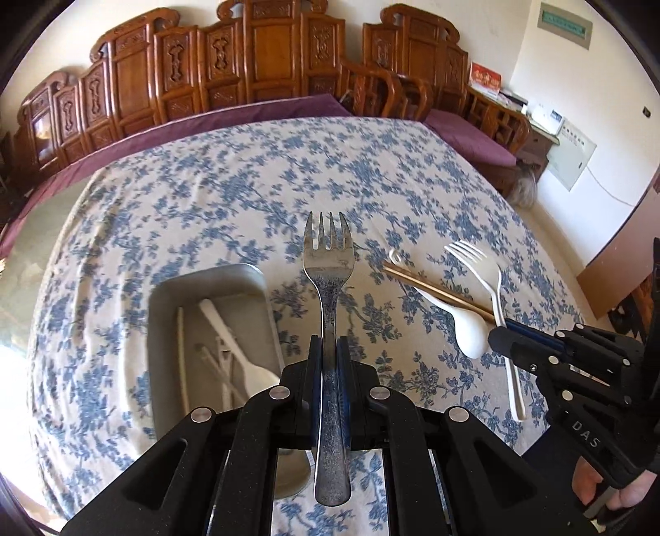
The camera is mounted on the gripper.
What's the depth of the point at [416, 460] in this frame?
A. 72 mm B. 104 mm C. 50 mm
=> C
More than 800 mm between the camera and the point at [207, 214]?
A. Yes B. No
=> B
Tell me how far into the scene the point at [364, 89] sits, measured from the camera.
A. 1650 mm B. 786 mm
=> B
Find the distance between the point at [346, 315] and the camera.
A. 273 mm B. 126 mm C. 1289 mm D. 593 mm
=> A
I want to know how far the point at [239, 387] is from the camera.
A. 440 mm B. 107 mm C. 217 mm
=> C
i need the depth for the point at [511, 126]
A. 1716 mm B. 3280 mm C. 898 mm D. 6270 mm
=> C
What depth does the camera see the point at [131, 219] at?
A. 1522 mm B. 329 mm C. 708 mm D. 153 mm
=> B
